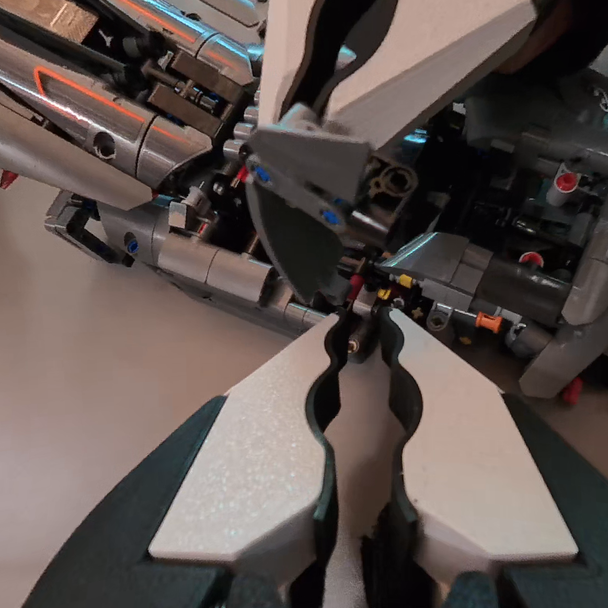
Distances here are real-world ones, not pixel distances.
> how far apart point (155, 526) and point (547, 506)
6.4 centimetres
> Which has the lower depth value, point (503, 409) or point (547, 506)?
point (547, 506)
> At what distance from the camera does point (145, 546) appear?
6.4 centimetres
